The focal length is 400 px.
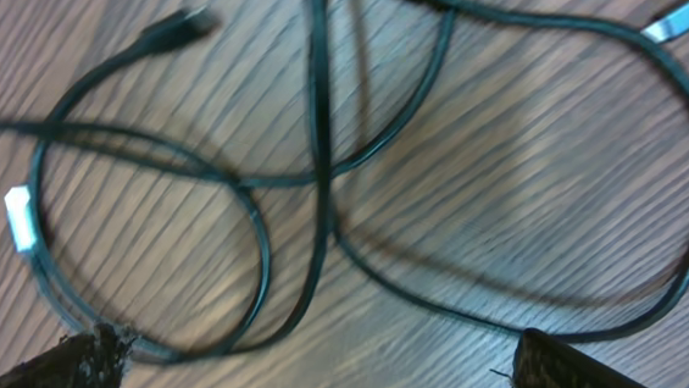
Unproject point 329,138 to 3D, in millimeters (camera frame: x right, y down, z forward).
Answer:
(-6, -23, 162)

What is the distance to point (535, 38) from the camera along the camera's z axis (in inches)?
5.76

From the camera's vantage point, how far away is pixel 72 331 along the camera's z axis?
200 mm

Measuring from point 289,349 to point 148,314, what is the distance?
0.242ft

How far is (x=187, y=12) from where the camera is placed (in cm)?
15.6

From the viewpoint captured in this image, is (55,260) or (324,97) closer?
(324,97)

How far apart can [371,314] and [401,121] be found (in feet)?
0.28

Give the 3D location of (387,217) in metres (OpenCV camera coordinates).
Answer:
(0.018, 0.010, 0.168)

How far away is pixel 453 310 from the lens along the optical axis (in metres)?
0.17

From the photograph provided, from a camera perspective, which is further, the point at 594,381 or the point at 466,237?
the point at 466,237

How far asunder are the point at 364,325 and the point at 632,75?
0.470ft

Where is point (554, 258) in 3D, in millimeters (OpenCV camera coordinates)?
(85, 26, 165)

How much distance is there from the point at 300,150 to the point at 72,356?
110mm

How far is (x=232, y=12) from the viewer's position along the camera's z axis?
0.15 metres

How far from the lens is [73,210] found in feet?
0.60

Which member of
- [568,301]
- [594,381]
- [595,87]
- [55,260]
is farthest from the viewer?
[55,260]

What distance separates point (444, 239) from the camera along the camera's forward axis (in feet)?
0.55

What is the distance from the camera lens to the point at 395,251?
0.561 feet

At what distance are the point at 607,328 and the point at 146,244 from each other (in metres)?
0.21

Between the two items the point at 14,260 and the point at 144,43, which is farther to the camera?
the point at 14,260

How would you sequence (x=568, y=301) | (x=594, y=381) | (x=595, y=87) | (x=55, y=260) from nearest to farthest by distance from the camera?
(x=594, y=381) < (x=595, y=87) < (x=568, y=301) < (x=55, y=260)

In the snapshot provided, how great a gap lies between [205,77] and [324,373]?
14.6cm

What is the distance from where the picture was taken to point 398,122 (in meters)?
0.16
